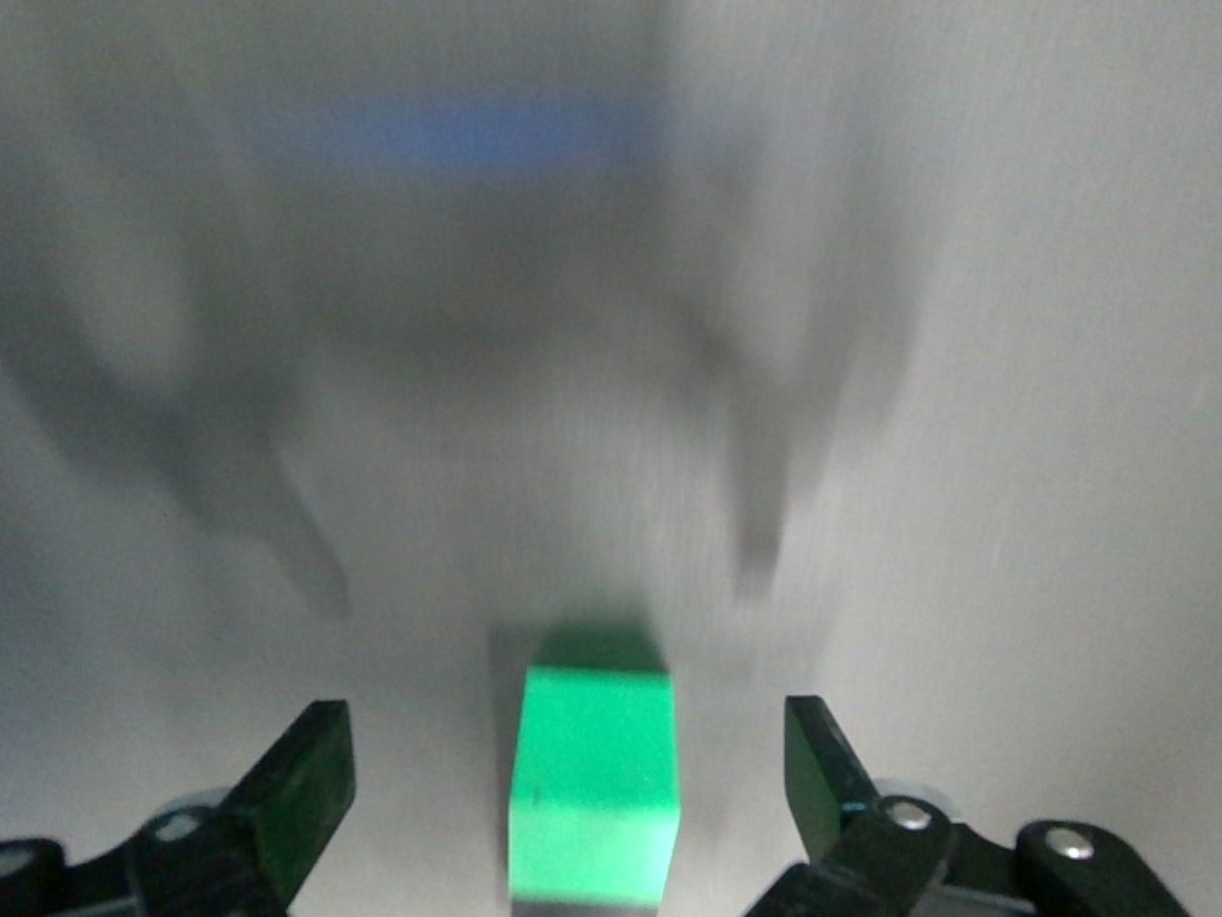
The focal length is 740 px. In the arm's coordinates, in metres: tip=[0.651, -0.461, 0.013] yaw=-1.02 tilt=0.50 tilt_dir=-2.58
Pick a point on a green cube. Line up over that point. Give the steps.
Green cube: at (596, 780)
Spot straight below the gripper: (570, 746)
Gap right in the picture: about 0.006 m
Gap up in the picture: about 0.001 m
Picture right, in the arm's axes = (cos(yaw), sin(yaw)) = (cos(-1.02), sin(-1.02)) = (0.523, -0.852)
Picture up, in the arm's axes = (-sin(yaw), cos(yaw)) = (0.852, 0.523)
Move = gap right * picture right + gap up * picture up = 0.006 * (0.523, -0.852) + 0.001 * (0.852, 0.523) = (0.004, -0.005) m
Goal = tip + move = (0.651, -0.461) + (0.004, -0.005) = (0.655, -0.466) m
Distance to move = sqrt(0.004^2 + (-0.005)^2) = 0.006 m
Lined up before moving (within 0.02 m)? 0.006 < 0.02, so yes
